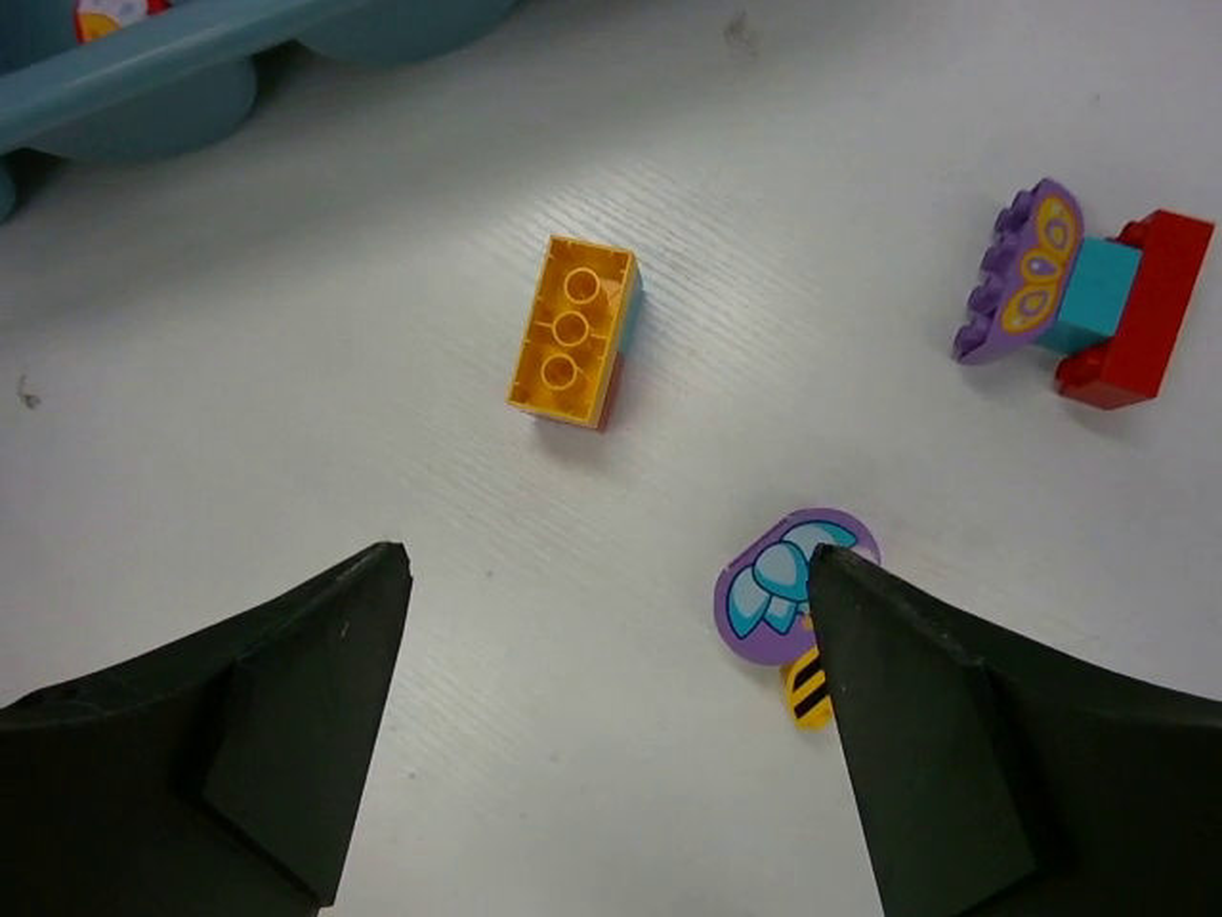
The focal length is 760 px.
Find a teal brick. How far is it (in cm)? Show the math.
Position in the image: (1096, 291)
Opposite edges: (1068, 354), (1118, 244)
Size in pixels = sqrt((1118 - 1068)^2 + (354 - 244)^2) = 121 px
Real size: about 3.9 cm
Distance = focal length * real size / size in pixels = 760 * 3.9 / 121 = 24.5 cm
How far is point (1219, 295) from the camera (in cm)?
27.6
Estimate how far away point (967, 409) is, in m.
0.285
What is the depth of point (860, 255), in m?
0.295
